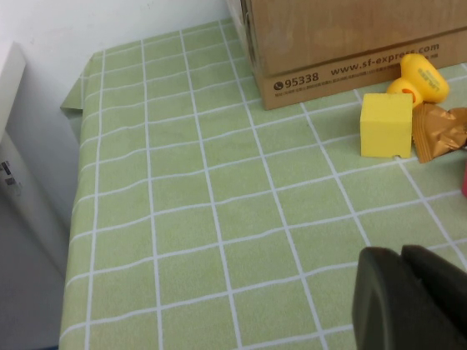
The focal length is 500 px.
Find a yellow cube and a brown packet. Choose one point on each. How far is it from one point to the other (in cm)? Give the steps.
Yellow cube: pixel (386, 112), depth ≈ 38.4 cm
Brown packet: pixel (439, 129), depth ≈ 38.7 cm
Offset across the image ≈ 4.3 cm
Depth offset = 38.7 - 38.4 = 0.3 cm
Straight-line distance = √(offset across the image² + depth offset²) = √(4.3² + 0.3²) = 4.3 cm
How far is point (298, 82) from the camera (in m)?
0.454
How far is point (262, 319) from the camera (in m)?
0.319
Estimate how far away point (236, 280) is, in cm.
34.4
